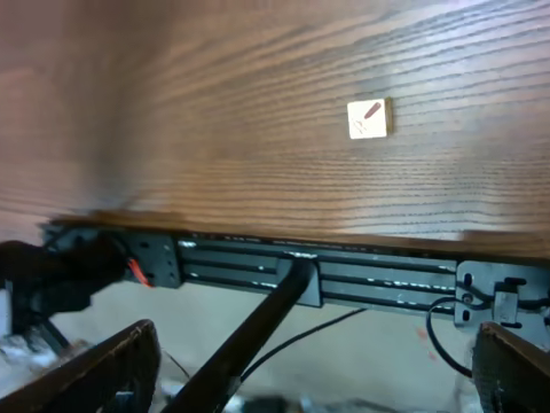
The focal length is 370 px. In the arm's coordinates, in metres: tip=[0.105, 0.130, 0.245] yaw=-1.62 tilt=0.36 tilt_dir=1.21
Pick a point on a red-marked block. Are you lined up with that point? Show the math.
Red-marked block: pixel (368, 118)
Where the gripper would land: (414, 157)
Offset right in the image ≈ -0.037 m
Offset up in the image ≈ 0.034 m
Image right, in the arm's axes = (cos(yaw), sin(yaw)) = (cos(-1.62), sin(-1.62)) = (-0.049, -0.999)
Image up, in the arm's axes = (-sin(yaw), cos(yaw)) = (0.999, -0.049)
Move = offset right × image right + offset up × image up = -0.037 × (-0.049, -0.999) + 0.034 × (0.999, -0.049) = (0.036, 0.035) m
Goal = tip + move = (0.105, 0.130) + (0.036, 0.035) = (0.141, 0.165) m
Distance to move = √(0.036² + 0.035²) = 0.050 m
Lined up (within 0.02 m)? 0.050 ≥ 0.02, so no
